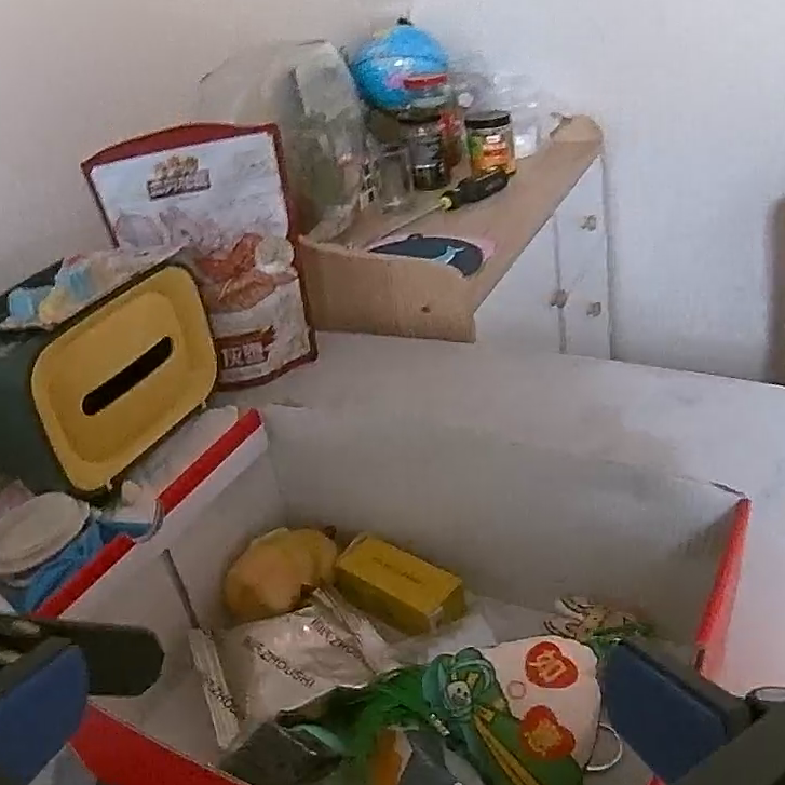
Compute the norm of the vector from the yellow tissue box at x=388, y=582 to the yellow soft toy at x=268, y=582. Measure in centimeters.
6.6
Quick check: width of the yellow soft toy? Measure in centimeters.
4.5
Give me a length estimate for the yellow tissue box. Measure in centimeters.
7.8
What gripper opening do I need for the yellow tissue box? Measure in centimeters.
4.0
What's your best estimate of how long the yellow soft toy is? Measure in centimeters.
7.0
